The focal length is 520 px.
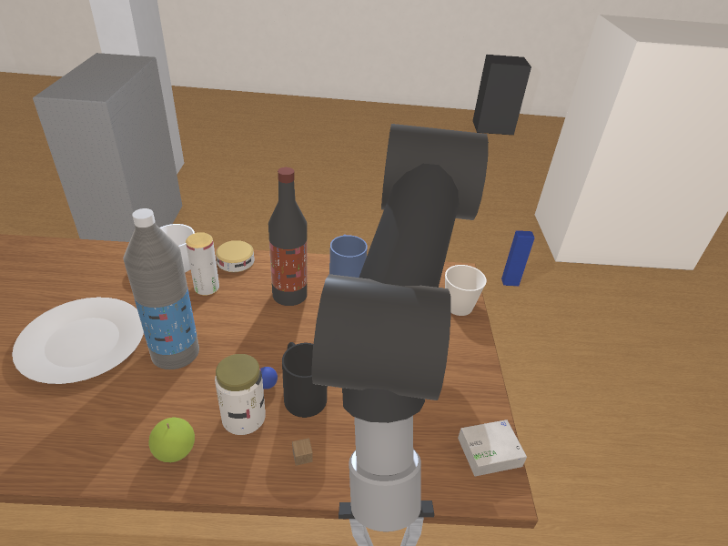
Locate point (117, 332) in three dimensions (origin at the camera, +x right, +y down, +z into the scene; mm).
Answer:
(-482, 117, 1019)

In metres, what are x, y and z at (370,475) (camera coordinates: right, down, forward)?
(0.007, 0.205, 0.528)

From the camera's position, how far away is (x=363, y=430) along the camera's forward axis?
20.37 inches

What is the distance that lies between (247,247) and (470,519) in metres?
0.742

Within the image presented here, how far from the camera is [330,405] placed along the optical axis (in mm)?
922

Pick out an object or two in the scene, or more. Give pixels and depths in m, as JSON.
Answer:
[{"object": "can", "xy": [203, 263], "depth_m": 1.067}, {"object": "cup", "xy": [464, 281], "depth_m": 1.149}, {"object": "mug", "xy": [347, 262], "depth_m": 1.122}, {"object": "plate", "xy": [77, 340], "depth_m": 0.996}]

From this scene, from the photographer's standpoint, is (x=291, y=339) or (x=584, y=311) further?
(x=584, y=311)

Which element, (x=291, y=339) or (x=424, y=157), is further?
(x=291, y=339)

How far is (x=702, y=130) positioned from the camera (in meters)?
2.242

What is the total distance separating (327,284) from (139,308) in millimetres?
523

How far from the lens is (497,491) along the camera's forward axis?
81.5 cm

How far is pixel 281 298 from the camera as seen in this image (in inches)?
43.49

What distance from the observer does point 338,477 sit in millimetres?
817

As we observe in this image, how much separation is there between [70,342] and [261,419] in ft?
1.386

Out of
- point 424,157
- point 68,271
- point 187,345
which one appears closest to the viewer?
point 424,157

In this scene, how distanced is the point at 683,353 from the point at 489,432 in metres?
1.803

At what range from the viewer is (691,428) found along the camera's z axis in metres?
1.932

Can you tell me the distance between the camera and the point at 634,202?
246.9 centimetres
